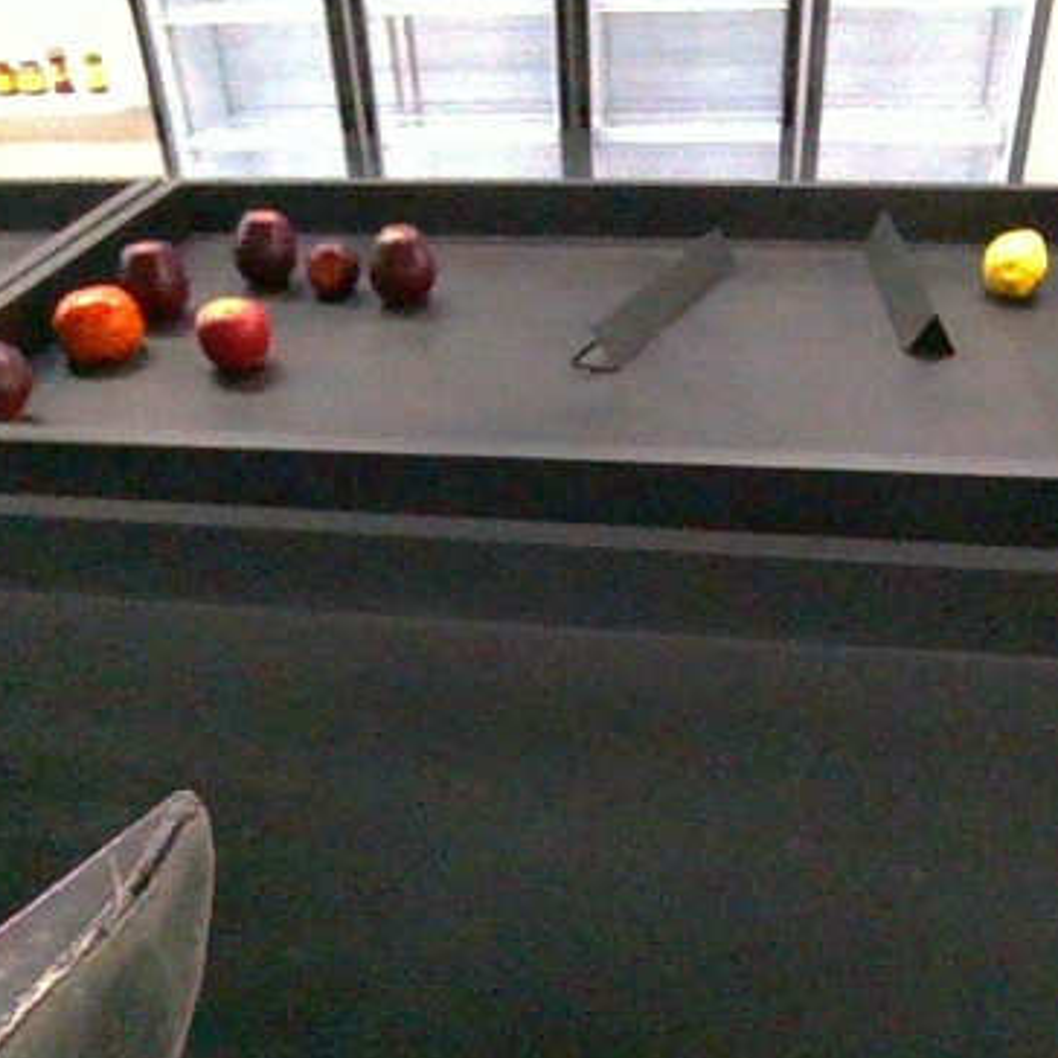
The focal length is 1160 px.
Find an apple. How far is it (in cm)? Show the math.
Position in the image: (231, 324)
Opposite edges: (233, 297), (233, 373)
Size in the image = 373 − 297 = 76 px
Physical size ≈ 7.9 cm
Depth = focal length × physical size / size in the image = 1160 × 7.9 / 76 = 120.6 cm
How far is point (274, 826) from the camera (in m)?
0.662
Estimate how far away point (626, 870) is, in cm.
63.1
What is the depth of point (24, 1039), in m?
0.071
